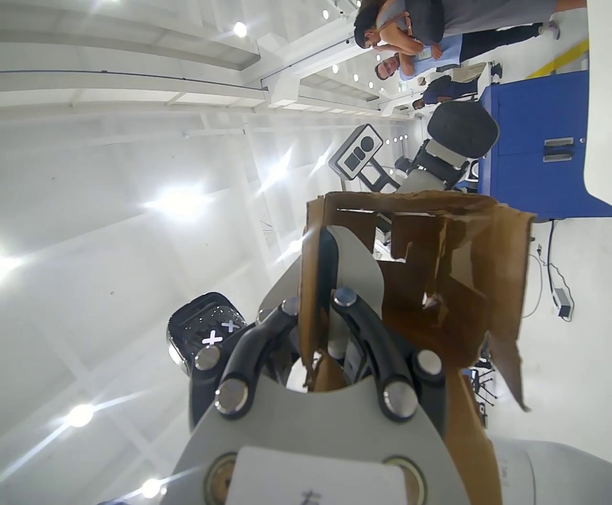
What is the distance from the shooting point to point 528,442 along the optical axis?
32.6 centimetres

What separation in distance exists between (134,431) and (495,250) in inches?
185.49

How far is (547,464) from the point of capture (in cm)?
28.0

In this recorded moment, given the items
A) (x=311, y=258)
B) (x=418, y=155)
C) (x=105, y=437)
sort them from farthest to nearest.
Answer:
(x=105, y=437), (x=418, y=155), (x=311, y=258)

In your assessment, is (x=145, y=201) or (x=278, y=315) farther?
(x=145, y=201)

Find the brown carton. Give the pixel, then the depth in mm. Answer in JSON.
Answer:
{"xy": [431, 267], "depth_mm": 166}

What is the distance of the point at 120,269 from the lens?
3.003m

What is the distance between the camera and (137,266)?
10.310 ft

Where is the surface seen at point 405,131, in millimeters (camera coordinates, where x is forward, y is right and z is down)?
(7272, 2695, -3337)

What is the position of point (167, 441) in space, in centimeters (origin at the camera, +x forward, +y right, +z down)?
(306.0, -232.2, 307.5)

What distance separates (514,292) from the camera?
0.338 ft

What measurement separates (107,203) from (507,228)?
4160 millimetres

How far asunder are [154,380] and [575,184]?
4769 mm

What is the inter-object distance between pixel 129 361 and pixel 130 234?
1.810m

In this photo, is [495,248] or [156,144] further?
[156,144]

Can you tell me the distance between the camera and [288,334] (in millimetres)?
84

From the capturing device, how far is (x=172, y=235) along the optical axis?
3.487 metres

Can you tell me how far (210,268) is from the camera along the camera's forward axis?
3842 millimetres
